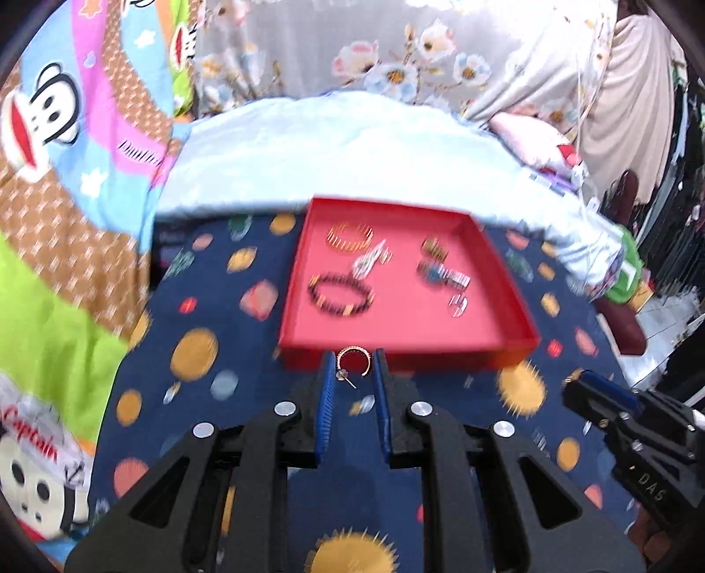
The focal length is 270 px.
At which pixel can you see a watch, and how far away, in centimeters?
(441, 273), 32.9 centimeters

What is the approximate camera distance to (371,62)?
2.590 ft

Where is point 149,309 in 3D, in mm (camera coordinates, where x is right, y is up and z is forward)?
(-246, -27, 260)

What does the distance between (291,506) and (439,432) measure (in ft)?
0.558

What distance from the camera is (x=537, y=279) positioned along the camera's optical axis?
1.189ft

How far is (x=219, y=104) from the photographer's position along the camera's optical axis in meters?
0.840

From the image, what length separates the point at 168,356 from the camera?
8.81 inches

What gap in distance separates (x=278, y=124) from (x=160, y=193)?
1.495ft

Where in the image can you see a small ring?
[458, 305]

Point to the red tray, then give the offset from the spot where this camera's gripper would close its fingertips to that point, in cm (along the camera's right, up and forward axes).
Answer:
(441, 358), offset (7.6, -2.7, 8.7)

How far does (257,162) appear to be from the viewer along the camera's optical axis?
0.455 meters

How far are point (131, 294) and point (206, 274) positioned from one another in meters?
0.117

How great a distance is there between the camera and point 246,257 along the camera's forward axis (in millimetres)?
334

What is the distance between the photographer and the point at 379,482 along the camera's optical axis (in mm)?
172

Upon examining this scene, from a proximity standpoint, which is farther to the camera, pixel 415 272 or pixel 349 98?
pixel 349 98

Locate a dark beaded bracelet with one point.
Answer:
(342, 296)

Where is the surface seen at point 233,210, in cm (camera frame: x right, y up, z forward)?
(-18.0, 11.5, 37.1)

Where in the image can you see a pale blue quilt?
(353, 150)

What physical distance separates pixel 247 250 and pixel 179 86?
0.763 metres

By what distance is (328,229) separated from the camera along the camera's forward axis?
383 mm

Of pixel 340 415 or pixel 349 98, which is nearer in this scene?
pixel 340 415

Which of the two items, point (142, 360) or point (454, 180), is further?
point (454, 180)

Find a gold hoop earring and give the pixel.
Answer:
(353, 349)
